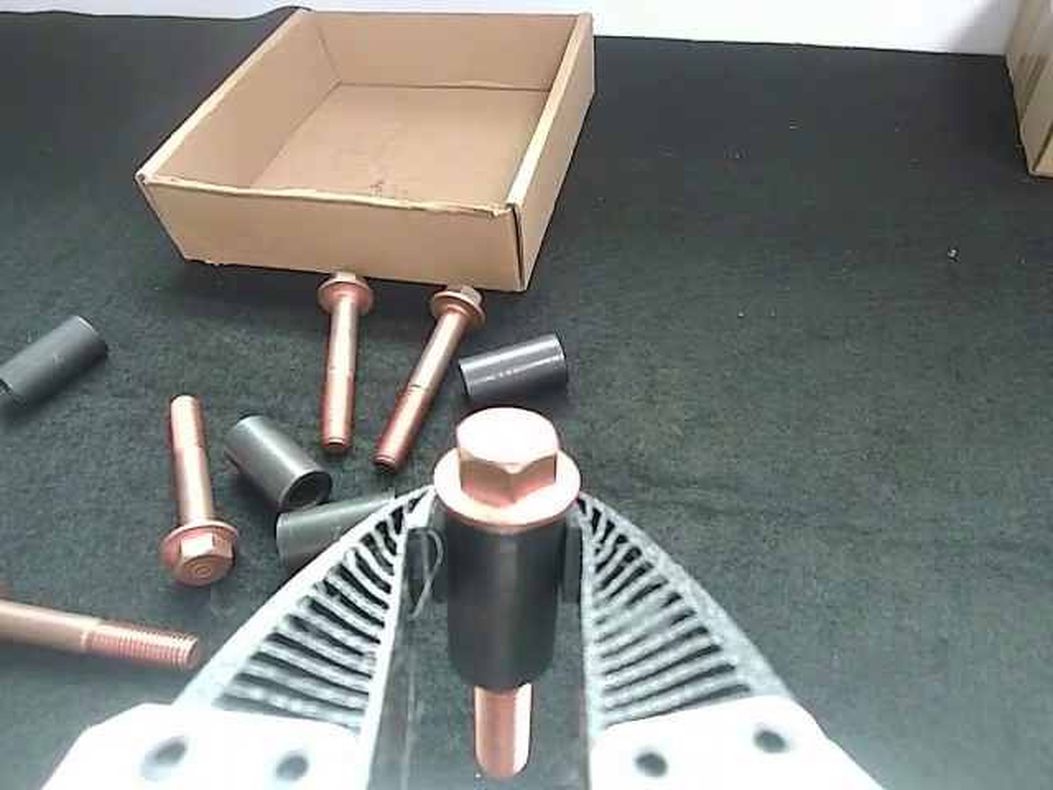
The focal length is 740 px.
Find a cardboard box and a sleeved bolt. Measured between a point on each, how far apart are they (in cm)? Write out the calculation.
Cardboard box: at (347, 224), depth: about 28.5 cm
Sleeved bolt: at (502, 583), depth: about 11.7 cm
Offset in the image plane: about 11.1 cm
Depth offset = 28.5 - 11.7 = 16.8 cm
Straight-line distance = sqrt(offset in the image plane^2 + depth offset^2) = sqrt(11.1^2 + 16.8^2) = 20.1 cm
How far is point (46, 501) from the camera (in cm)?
26.3
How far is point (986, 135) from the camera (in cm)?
35.3
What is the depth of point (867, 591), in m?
0.21
